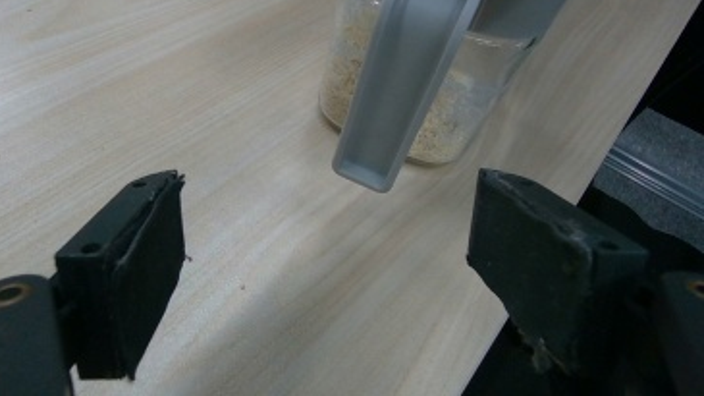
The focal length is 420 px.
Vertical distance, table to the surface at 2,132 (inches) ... 0.0
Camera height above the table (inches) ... 5.5
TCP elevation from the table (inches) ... 1.9
